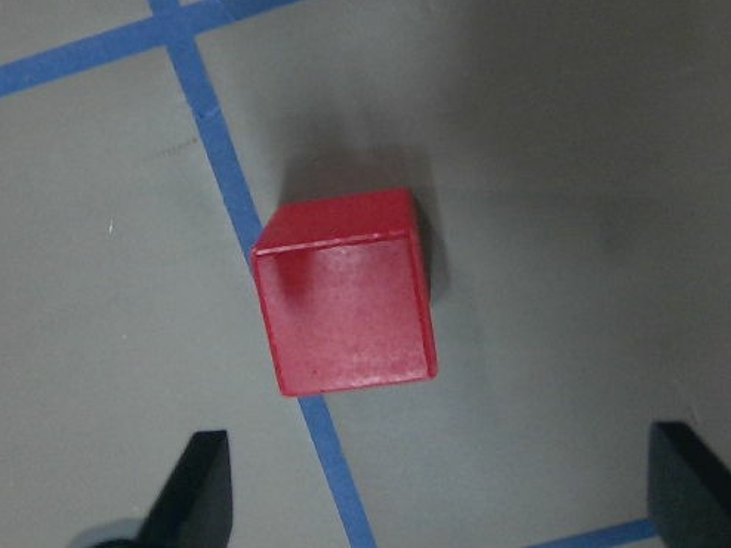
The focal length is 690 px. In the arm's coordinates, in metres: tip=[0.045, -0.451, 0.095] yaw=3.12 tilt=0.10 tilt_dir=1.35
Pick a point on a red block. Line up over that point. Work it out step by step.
Red block: pixel (339, 259)
Where the gripper would land: (427, 358)
Offset right in the picture ~ -0.025 m
Offset up in the picture ~ 0.030 m
Picture right, in the arm's axes = (cos(yaw), sin(yaw)) = (cos(3.12), sin(3.12)) = (-1.000, 0.022)
Picture up, in the arm's axes = (-sin(yaw), cos(yaw)) = (-0.022, -1.000)
Move = offset right * picture right + offset up * picture up = -0.025 * (-1.000, 0.022) + 0.030 * (-0.022, -1.000) = (0.024, -0.031) m
Goal = tip + move = (0.045, -0.451) + (0.024, -0.031) = (0.069, -0.482) m
Distance to move = sqrt(0.024**2 + (-0.031)**2) = 0.039 m
Lined up to begin with (within 0.02 m)? 0.039 >= 0.02, so no
